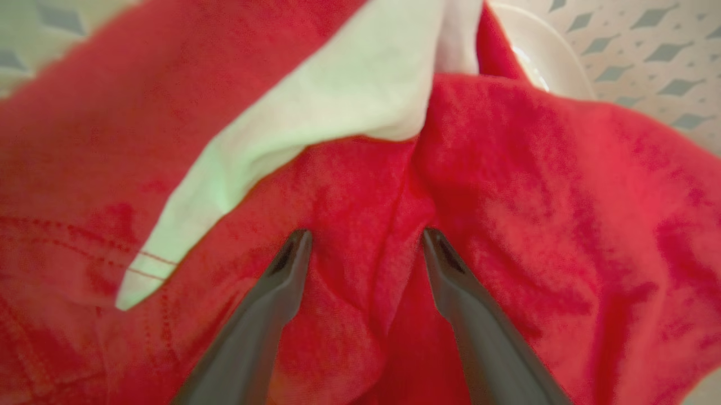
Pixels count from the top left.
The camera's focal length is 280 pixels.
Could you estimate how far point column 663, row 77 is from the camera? 124 millimeters
